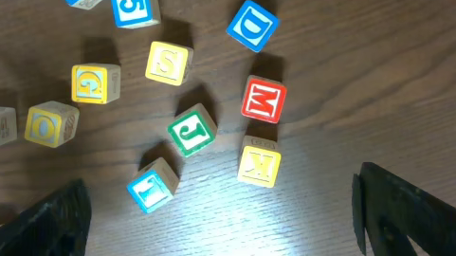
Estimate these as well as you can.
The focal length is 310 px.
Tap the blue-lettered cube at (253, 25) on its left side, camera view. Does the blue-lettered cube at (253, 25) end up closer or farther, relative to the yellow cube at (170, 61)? farther
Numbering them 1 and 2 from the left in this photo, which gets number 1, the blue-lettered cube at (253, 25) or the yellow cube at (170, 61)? the yellow cube
